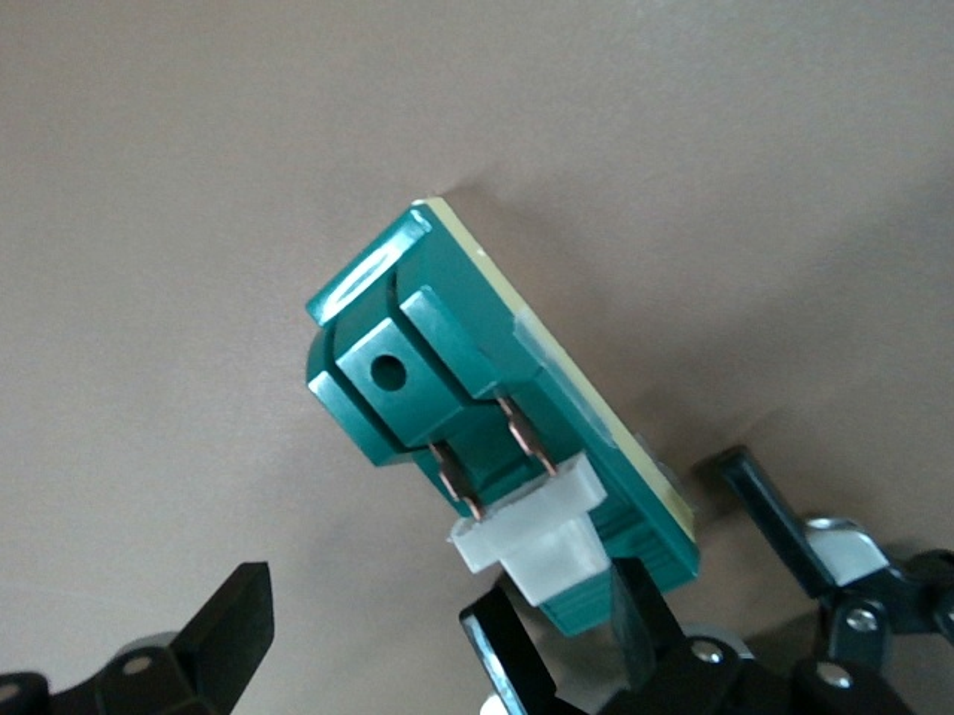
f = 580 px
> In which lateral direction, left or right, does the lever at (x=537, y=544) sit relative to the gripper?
right
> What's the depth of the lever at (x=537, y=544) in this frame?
approx. 5.3 inches
